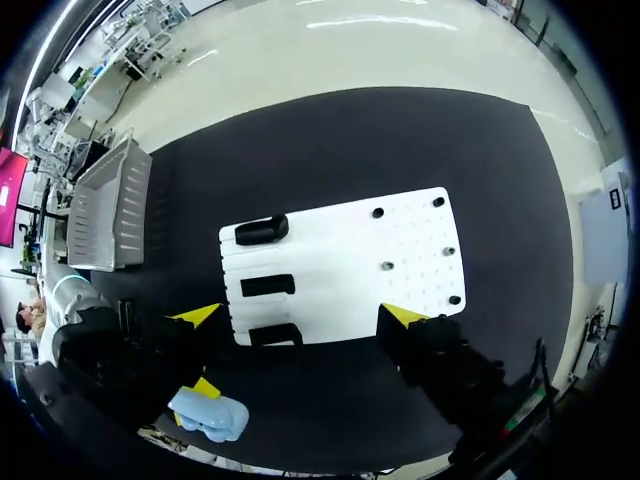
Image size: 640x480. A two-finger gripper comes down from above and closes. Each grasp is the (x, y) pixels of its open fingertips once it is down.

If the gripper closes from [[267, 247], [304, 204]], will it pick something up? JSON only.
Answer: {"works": false, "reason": "slips"}

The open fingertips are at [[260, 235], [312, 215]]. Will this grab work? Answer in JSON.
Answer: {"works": false, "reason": "finger_hits_object"}

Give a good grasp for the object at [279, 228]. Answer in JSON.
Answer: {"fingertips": [[264, 213], [268, 253]]}

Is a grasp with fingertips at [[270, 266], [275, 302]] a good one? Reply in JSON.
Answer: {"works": true}

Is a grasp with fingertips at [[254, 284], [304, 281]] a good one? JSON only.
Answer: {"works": false, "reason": "finger_hits_object"}

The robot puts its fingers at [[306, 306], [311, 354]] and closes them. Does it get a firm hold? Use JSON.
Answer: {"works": false, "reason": "slips"}

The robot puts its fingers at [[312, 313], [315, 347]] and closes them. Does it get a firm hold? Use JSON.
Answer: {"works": false, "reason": "slips"}

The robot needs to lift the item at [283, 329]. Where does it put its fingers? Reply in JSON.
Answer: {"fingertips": [[277, 315], [281, 348]]}

